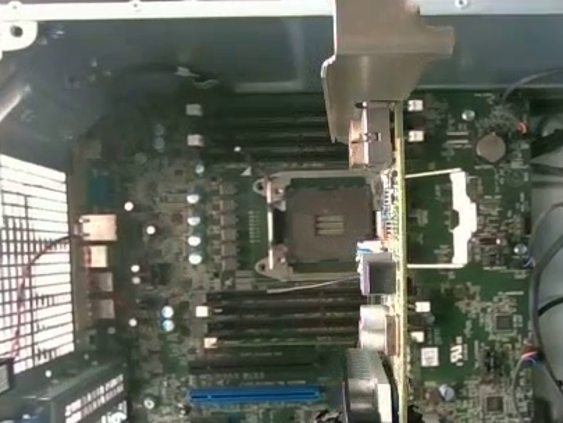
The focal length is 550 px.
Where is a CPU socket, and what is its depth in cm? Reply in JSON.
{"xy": [321, 212], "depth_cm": 38.0}
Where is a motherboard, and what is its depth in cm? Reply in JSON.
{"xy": [246, 221], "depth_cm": 37.9}
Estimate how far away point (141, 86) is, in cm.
34.8
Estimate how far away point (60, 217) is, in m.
0.332
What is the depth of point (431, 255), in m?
0.385
